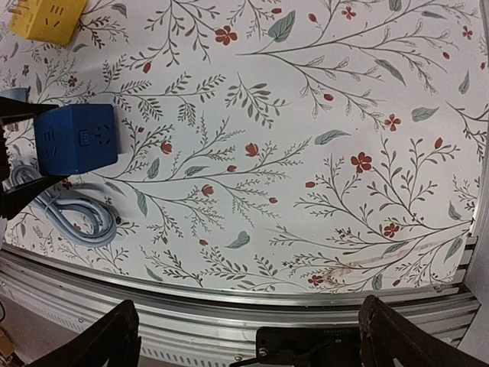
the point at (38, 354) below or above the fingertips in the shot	below
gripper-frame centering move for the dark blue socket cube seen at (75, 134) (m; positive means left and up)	[0.139, 0.048]
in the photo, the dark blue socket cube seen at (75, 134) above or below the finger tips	above
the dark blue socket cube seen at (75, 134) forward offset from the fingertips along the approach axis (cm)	11.6
